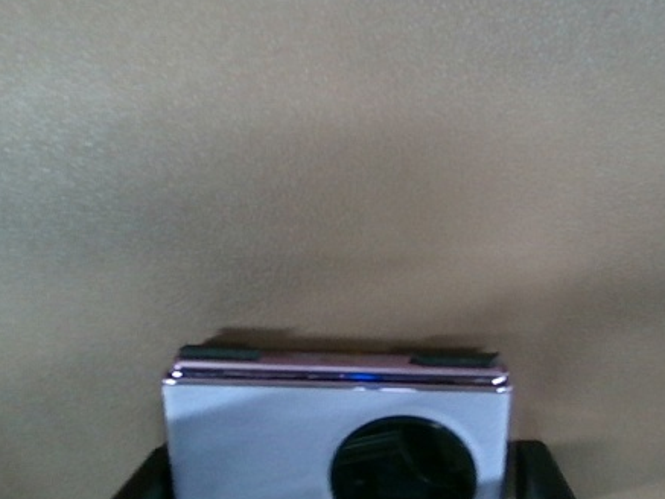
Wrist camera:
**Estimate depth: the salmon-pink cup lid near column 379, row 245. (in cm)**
No salmon-pink cup lid in view

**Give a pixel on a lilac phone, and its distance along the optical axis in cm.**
column 267, row 475, 13.1 cm

